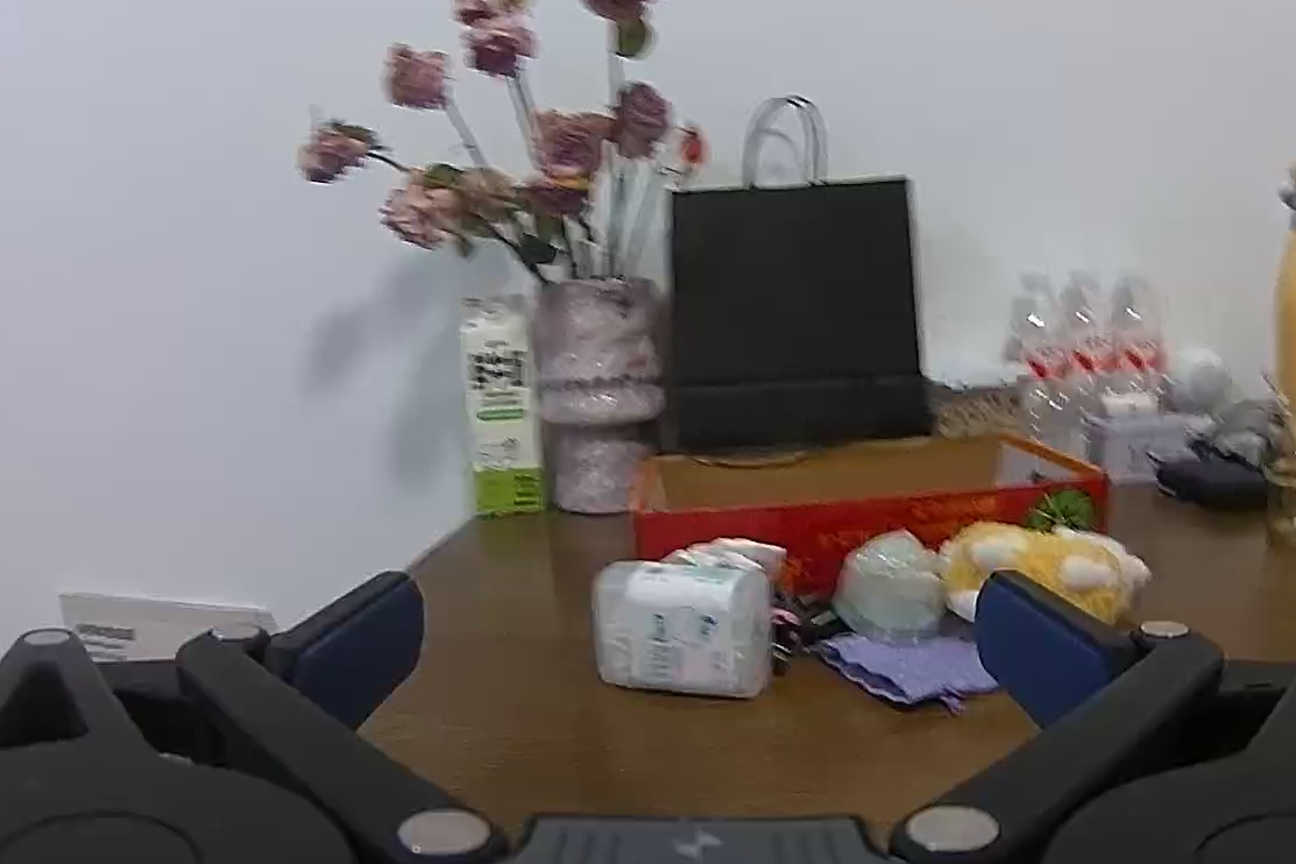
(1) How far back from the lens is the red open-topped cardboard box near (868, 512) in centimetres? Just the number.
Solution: 54.9
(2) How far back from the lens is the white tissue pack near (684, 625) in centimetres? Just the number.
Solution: 41.6
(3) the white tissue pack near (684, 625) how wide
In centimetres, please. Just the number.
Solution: 9.1
